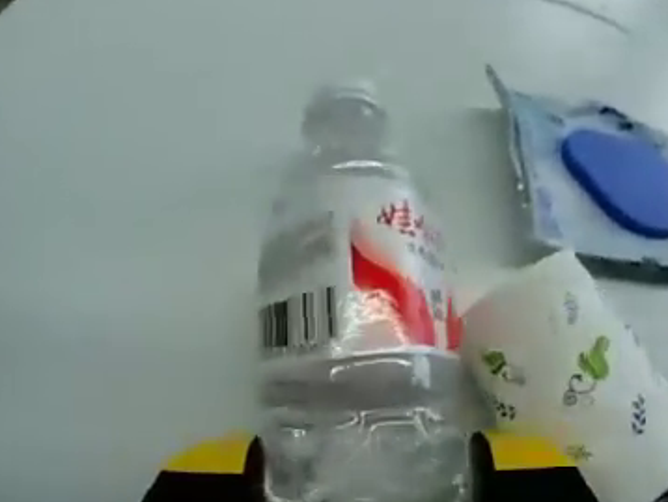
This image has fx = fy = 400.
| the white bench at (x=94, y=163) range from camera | 181 mm. |
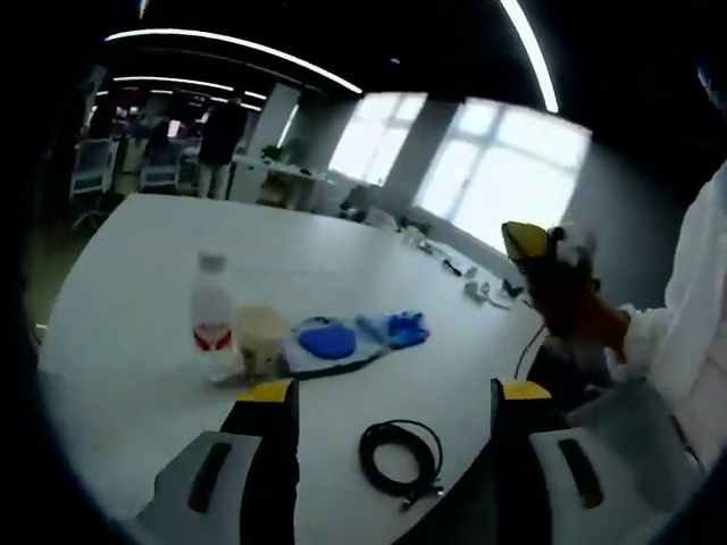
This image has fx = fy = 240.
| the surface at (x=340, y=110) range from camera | 4103 mm. |
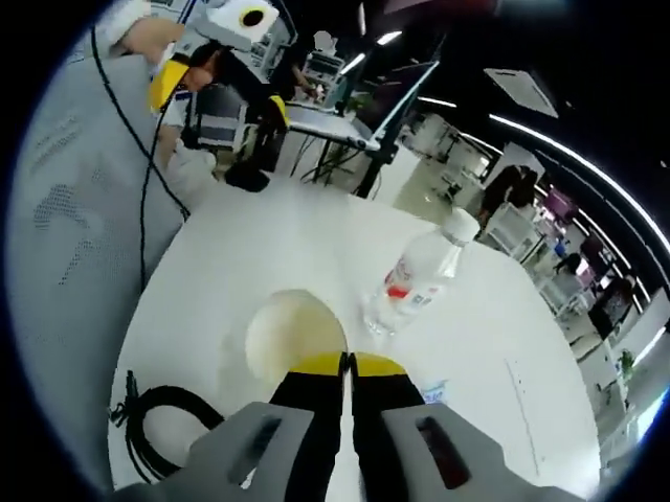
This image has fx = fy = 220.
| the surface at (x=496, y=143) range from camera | 3986 mm. |
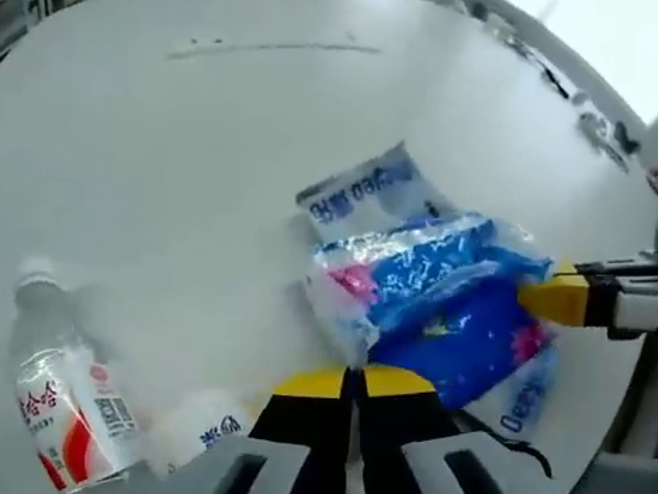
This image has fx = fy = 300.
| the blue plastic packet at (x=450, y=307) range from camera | 147 mm. |
